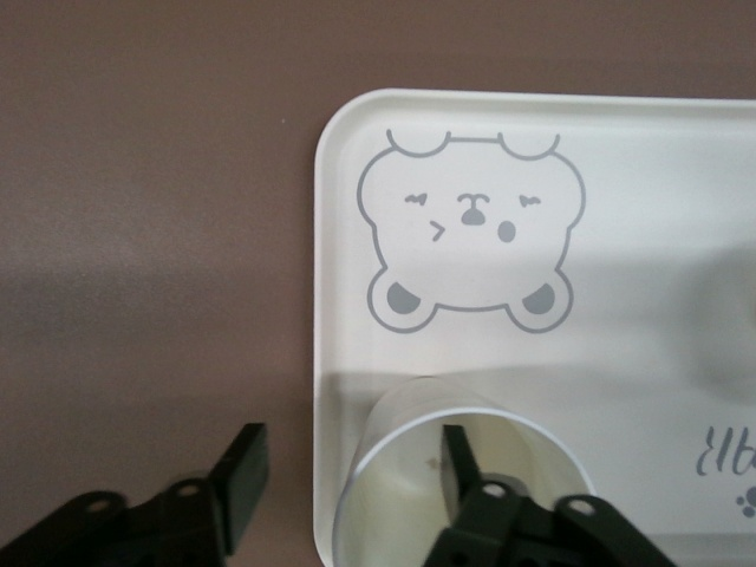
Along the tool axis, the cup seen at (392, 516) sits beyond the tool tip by 2.8 cm.
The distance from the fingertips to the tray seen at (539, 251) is 12.2 cm.
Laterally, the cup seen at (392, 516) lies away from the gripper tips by 1.5 cm to the right.
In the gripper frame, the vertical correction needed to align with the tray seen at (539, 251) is 7.5 cm up.
